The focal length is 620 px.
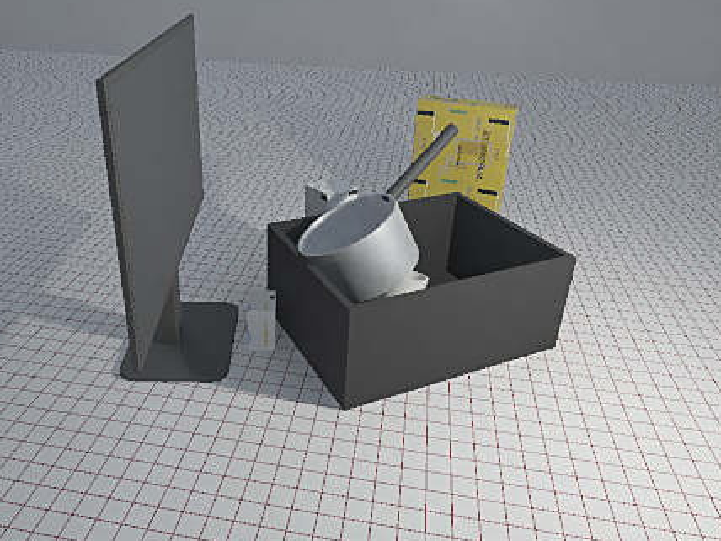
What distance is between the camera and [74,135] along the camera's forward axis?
1.979 meters

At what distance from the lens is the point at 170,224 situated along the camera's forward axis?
0.869 m

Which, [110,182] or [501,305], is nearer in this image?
[110,182]

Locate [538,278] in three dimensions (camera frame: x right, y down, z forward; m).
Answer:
(0.268, 0.012, 0.977)

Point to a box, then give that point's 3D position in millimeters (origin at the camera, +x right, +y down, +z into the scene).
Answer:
(261, 321), at (-159, 81, 983)

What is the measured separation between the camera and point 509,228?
110.1 cm

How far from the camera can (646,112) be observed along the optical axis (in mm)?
2597

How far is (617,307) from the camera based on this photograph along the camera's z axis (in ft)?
3.974

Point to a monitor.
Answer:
(160,211)

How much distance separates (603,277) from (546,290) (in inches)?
14.78

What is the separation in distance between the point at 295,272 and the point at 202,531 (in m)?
0.403

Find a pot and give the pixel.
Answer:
(381, 248)

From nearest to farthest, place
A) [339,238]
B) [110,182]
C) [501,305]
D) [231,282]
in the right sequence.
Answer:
[110,182] → [501,305] → [339,238] → [231,282]

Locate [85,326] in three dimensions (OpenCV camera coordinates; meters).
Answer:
(-0.477, 0.097, 1.033)

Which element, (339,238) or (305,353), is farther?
(339,238)

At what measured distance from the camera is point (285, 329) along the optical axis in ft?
3.472

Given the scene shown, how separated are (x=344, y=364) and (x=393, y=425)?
0.110 meters

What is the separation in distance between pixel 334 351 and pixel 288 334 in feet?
0.590

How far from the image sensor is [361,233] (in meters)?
1.064

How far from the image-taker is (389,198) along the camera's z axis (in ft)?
3.219
